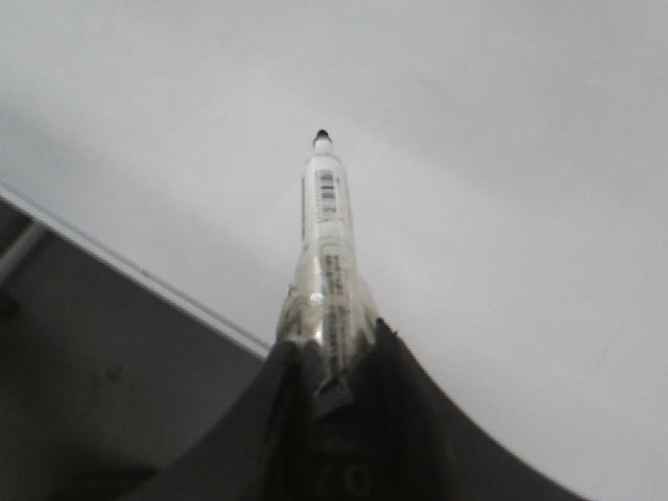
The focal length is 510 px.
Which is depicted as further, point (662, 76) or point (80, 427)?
point (80, 427)

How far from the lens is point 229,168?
0.386m

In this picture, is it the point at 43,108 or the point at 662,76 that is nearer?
the point at 662,76

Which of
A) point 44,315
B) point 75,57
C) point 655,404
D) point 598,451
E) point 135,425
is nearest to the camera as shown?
point 655,404

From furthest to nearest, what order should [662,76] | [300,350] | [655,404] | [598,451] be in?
[598,451], [655,404], [662,76], [300,350]

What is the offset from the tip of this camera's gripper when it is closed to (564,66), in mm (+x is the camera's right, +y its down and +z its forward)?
(114, -119, 144)

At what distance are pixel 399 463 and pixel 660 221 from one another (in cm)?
26.5

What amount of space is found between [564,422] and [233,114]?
1.023ft

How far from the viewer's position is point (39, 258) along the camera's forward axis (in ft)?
4.122

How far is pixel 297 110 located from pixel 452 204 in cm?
11.7

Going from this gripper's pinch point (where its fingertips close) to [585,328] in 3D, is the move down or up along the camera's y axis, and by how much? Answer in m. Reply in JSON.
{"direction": "down", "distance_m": 0.023}

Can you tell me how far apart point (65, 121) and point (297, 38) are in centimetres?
24.2

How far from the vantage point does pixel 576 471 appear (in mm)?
368

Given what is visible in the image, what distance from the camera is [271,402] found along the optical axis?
8.4cm

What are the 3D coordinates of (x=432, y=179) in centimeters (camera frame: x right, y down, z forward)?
(6.3, -3.7, 31.7)

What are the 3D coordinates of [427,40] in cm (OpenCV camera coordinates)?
(5.3, -10.9, 28.4)

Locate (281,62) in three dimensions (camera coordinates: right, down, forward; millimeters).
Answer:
(-31, -112, 328)

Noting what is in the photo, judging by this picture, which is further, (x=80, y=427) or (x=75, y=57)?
(x=80, y=427)

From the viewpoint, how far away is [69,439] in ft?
3.580

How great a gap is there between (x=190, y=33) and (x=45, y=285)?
1.089 meters

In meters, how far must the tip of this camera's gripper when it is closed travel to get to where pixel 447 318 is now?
0.256

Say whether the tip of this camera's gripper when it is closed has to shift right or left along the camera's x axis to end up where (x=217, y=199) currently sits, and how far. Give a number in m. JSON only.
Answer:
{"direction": "left", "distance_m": 0.092}

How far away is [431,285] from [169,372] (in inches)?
37.03

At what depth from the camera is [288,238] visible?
0.391 m

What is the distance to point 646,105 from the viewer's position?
0.829 ft

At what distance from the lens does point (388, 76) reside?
0.989 ft

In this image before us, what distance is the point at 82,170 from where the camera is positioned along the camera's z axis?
0.460 meters
